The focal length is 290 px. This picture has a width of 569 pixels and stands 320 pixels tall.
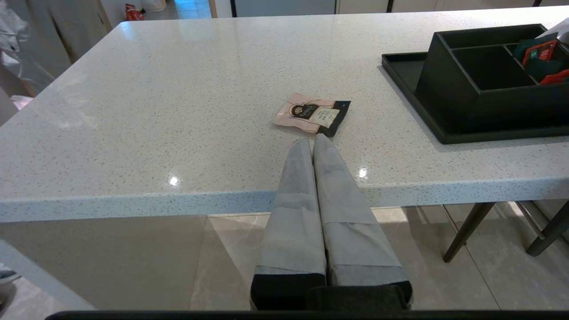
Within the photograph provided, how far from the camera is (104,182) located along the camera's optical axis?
324 millimetres

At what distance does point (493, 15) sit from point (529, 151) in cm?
53.4

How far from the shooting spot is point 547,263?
3.789 feet

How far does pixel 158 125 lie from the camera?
40.0cm

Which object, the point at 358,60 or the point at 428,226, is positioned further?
the point at 428,226

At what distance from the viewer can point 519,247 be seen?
3.935 ft

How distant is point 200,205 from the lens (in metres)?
0.322

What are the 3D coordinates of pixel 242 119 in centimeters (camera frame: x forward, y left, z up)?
(40.9, 5.9, 6.1)

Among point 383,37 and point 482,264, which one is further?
point 482,264

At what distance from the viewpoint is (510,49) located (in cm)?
39.0

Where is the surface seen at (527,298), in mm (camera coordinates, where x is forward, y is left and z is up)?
(1067, -908, -507)

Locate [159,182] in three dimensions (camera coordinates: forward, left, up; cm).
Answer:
(32.3, 14.0, -2.1)

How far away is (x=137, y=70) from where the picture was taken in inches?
20.65

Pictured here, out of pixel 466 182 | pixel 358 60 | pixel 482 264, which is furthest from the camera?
pixel 482 264

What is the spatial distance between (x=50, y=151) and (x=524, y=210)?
5.528ft

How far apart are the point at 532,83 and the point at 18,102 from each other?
6.283ft

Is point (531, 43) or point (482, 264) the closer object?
point (531, 43)

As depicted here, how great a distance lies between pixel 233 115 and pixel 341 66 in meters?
0.233

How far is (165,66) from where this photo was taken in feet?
1.750

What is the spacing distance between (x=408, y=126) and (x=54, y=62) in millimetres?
1306

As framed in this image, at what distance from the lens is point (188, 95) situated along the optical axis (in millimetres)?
458

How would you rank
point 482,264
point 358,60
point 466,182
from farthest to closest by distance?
point 482,264, point 358,60, point 466,182

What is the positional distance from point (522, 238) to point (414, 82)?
119.6 cm
